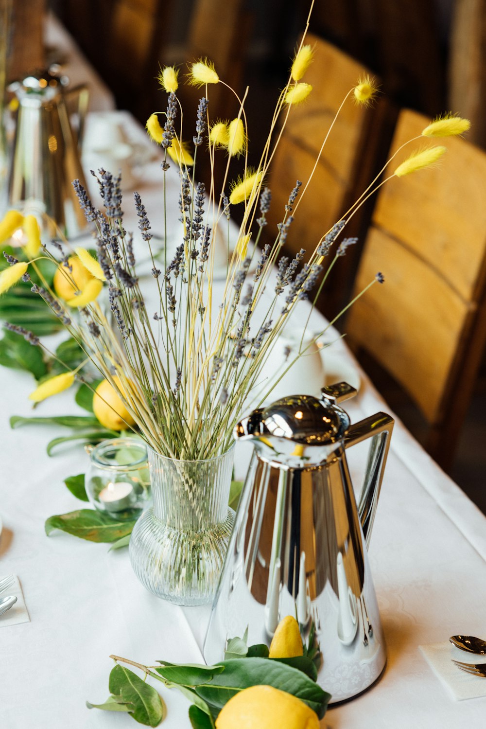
### Does the glass tealight holder at (119, 478) or the spot at (469, 220) sit farther from the camera? Use a full sentence.
Between the glass tealight holder at (119, 478) and the spot at (469, 220), the greater distance from the camera belongs to the spot at (469, 220).

### From this vantage point, how far off is the spot at (179, 529) in inches? Use a full sentence.
The distance from the camera to the spot at (179, 529) is 38 inches.

### Which one is closer to the lens, the spot at (109, 610) or the silver coffee pot at (306, 538), in this image? Use a full sentence.
The spot at (109, 610) and the silver coffee pot at (306, 538) differ in depth, and the closer of them is the silver coffee pot at (306, 538).

### please estimate depth for the coffee pot lid at (300, 418)
Answer in inches. Use a full sentence.
The z-distance from the camera to the coffee pot lid at (300, 418) is 34 inches.

### What's the camera's distance to the glass ribbed vase in inches? Use a full sentence.
From where the picture was taken, the glass ribbed vase is about 38 inches away.

### What is the depth value of the spot at (244, 517) in inches? Use a full sentence.
The camera sees the spot at (244, 517) at a depth of 35 inches.

### The coffee pot lid at (300, 418) to the glass ribbed vase at (183, 528), how far in inches? Use a full sentence.
The coffee pot lid at (300, 418) and the glass ribbed vase at (183, 528) sit about 7 inches from each other.

